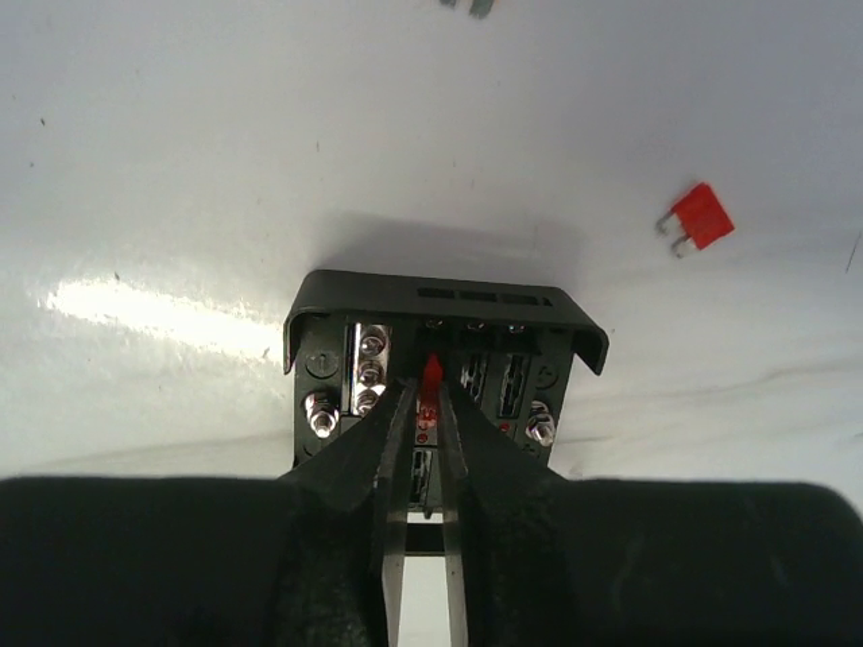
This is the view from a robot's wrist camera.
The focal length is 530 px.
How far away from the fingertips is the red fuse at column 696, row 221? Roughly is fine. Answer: About 104 mm.
